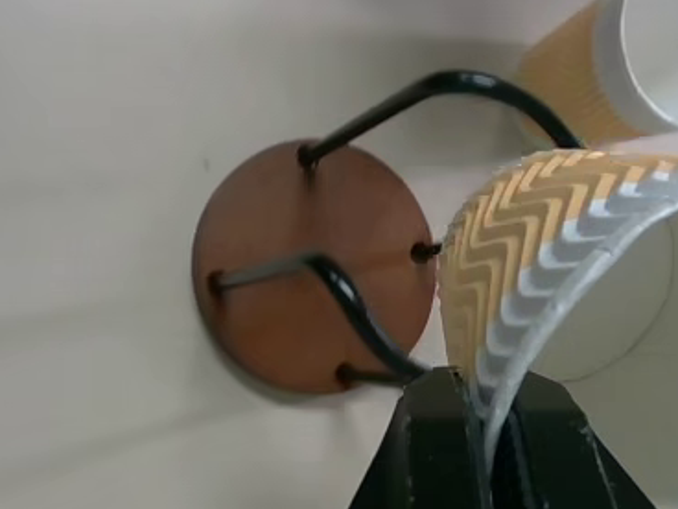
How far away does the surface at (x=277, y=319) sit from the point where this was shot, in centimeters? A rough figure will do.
30 centimeters
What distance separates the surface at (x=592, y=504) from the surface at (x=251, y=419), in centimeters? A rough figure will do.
25 centimeters
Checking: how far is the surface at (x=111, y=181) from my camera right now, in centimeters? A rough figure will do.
29 centimeters
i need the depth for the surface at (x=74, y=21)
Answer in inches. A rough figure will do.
11 inches
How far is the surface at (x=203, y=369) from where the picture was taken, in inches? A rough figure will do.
12 inches
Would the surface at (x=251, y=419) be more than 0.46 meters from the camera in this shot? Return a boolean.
false
